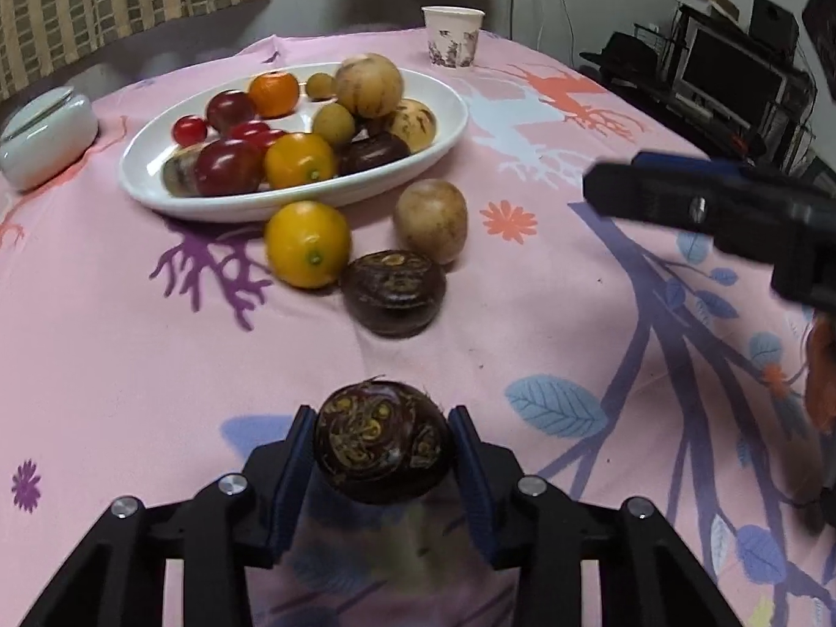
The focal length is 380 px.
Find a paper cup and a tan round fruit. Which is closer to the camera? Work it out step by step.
Paper cup: pixel (453, 29), depth ≈ 32.5 cm
Tan round fruit: pixel (432, 221), depth ≈ 15.9 cm
Comparison: 15.9 < 32.5
Closer: tan round fruit
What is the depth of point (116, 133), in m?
0.313
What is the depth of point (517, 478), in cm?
8.0
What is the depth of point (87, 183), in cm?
23.9
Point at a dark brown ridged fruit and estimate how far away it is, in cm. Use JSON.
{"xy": [383, 441], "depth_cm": 10.0}
